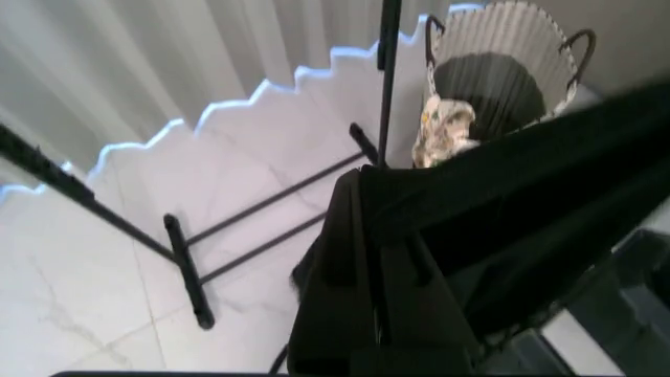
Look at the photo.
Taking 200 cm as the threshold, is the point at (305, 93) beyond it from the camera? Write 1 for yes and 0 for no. 0
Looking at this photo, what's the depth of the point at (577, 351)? ~44.2 cm
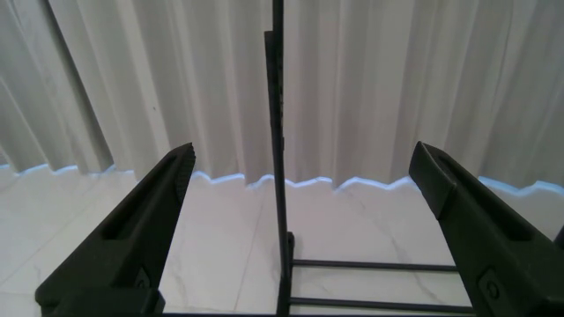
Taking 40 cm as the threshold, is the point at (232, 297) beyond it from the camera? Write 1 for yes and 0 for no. 1
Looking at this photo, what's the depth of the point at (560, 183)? ~124.0 cm
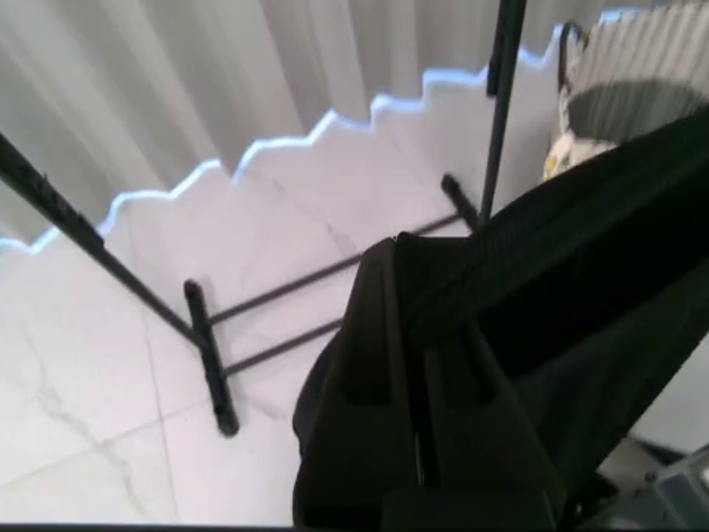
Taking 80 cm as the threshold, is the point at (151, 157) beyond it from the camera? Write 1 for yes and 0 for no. 1
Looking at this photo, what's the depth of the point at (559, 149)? ~74.2 cm
